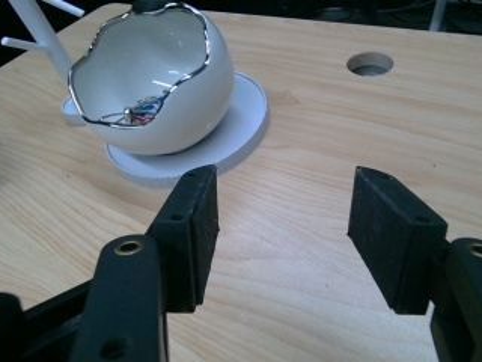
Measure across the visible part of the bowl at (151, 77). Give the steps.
True size ≈ 12.9 cm
Opposite edges: (81, 117), (225, 45)
Apparent size = √((225 − 81)² + (117 − 45)²) = 161 px
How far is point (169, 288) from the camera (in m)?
0.078
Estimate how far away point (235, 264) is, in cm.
23.3
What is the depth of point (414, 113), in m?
0.300
